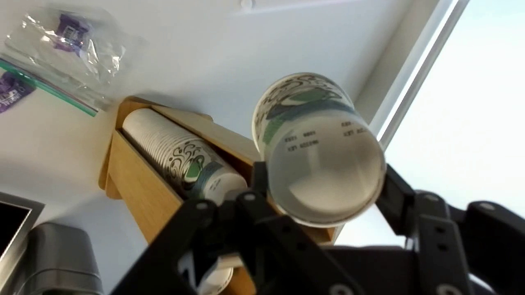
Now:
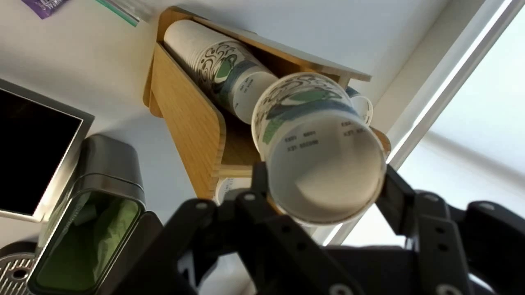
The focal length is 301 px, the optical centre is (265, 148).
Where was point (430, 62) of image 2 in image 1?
hidden
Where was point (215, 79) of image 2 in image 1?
[186, 178]
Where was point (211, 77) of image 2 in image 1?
[180, 176]
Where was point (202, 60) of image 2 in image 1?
[170, 159]
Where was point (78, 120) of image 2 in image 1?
[26, 210]
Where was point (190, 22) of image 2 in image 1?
[150, 112]
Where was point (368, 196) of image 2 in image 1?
moved
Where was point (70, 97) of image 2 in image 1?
[18, 188]
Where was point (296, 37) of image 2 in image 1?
[244, 115]
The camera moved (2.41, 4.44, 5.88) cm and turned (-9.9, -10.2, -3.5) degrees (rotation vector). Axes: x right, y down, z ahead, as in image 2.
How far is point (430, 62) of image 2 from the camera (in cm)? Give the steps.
In image 1: hidden, so can't triangulate
Estimated depth ≈ 93.3 cm
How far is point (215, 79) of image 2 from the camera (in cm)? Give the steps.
In image 1: (186, 178)
Lens distortion: small
Without the rotation = (186, 178) rotated by (9.9, 10.2, 3.5) degrees = (241, 123)
Disparity in y = 123 - 79 = 44 px
Pixels from centre = 123 - 148 = -25 px
Depth = (focal length * move down - pixels from centre * move ahead) / disparity = (301 * 4.44 - (-25) * 5.88) / 44 = (1336.44 - (-147)) / 44 = 1483.44 / 44 = 33.7 cm
